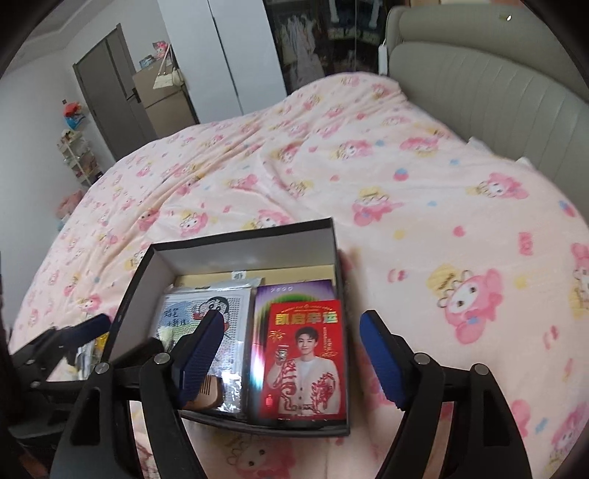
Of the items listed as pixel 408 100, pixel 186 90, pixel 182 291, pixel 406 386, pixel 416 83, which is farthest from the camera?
pixel 186 90

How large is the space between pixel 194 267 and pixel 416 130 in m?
0.563

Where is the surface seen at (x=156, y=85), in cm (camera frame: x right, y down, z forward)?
(-103.9, -128.9, 115.4)

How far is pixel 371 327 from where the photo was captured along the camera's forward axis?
0.101 m

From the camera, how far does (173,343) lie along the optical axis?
0.877 ft

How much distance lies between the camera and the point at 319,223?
0.924 feet

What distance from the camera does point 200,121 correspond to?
155.5 cm

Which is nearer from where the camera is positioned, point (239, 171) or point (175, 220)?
point (175, 220)

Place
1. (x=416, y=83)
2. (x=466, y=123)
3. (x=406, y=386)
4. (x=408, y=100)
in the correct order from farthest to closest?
(x=408, y=100)
(x=416, y=83)
(x=466, y=123)
(x=406, y=386)

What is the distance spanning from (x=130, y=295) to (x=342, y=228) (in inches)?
13.47

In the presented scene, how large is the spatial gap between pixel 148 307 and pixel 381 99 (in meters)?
0.902

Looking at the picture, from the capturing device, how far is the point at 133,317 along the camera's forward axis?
26.3cm

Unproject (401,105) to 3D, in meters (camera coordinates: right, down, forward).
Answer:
(0.343, -0.458, 0.539)

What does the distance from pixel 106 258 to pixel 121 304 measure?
33.9cm

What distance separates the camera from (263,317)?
0.271m

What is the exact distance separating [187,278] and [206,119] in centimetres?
172.7

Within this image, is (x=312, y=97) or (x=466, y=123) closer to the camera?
(x=466, y=123)

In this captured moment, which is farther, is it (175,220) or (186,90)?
(186,90)

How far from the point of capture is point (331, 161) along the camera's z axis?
1.574 feet

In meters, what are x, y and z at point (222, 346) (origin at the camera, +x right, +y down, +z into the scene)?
(-0.085, 0.114, 0.253)

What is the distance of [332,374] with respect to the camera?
0.207m

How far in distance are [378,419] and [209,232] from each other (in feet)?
1.420

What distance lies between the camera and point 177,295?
0.322 m
